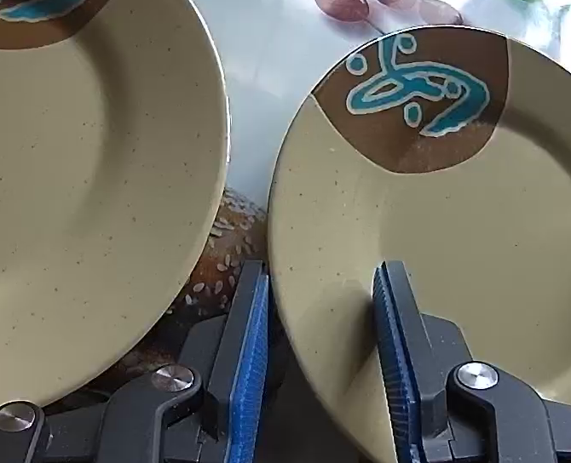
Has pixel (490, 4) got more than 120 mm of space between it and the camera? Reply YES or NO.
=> YES
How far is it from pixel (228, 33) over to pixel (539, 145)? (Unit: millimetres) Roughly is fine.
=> 111 mm
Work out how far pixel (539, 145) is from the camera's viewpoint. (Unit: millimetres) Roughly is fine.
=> 161 mm
